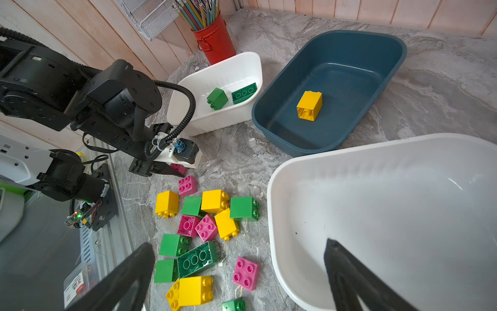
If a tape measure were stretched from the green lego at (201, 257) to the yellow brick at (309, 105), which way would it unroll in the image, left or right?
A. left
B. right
B.
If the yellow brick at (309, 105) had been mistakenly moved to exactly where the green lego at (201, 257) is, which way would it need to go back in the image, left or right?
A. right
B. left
A.
